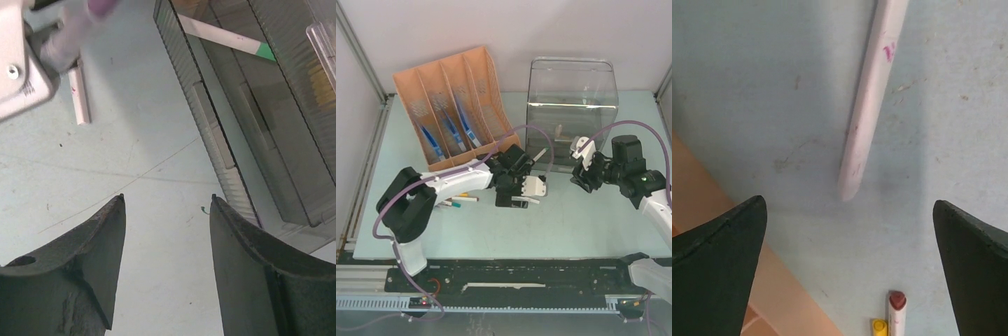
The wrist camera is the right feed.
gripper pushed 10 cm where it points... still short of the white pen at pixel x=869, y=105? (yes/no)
No
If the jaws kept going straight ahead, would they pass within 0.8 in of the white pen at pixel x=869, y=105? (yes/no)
No
